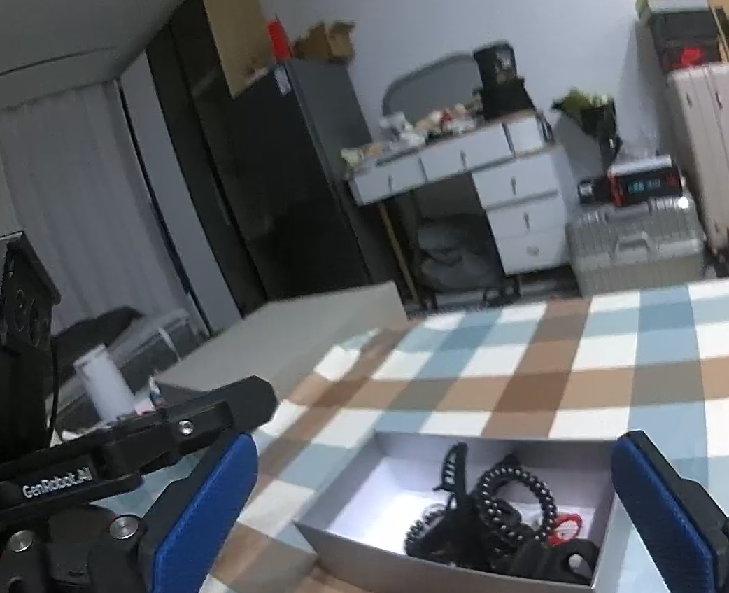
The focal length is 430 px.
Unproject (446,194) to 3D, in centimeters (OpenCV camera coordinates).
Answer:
(42.6, -54.4, 221.5)

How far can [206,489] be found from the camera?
8.3 cm

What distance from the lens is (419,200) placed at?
2.33 meters

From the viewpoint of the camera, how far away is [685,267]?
3.602 feet

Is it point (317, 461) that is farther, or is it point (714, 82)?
point (714, 82)

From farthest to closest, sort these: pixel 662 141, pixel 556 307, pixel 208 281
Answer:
pixel 208 281 → pixel 662 141 → pixel 556 307

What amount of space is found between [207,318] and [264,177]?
1.47 metres

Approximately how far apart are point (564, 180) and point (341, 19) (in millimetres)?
1604

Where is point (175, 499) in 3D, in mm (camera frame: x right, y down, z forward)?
(-42, 42, 78)

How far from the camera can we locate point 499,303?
5.833ft

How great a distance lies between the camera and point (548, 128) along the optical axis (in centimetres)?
158.2

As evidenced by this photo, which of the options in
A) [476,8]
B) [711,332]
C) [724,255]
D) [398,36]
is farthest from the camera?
[398,36]

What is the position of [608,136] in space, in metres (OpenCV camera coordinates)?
(1.004, -0.694, 1.526)

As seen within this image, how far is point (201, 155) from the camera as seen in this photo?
2626 millimetres

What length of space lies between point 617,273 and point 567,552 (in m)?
1.32

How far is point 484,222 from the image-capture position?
2028mm

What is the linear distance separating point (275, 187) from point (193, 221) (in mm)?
980

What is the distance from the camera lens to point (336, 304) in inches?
30.79

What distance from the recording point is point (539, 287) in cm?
174.0

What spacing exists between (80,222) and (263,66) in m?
1.88

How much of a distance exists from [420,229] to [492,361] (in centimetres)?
171.9

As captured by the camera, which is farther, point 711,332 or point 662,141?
point 662,141

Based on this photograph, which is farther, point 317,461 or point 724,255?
point 724,255
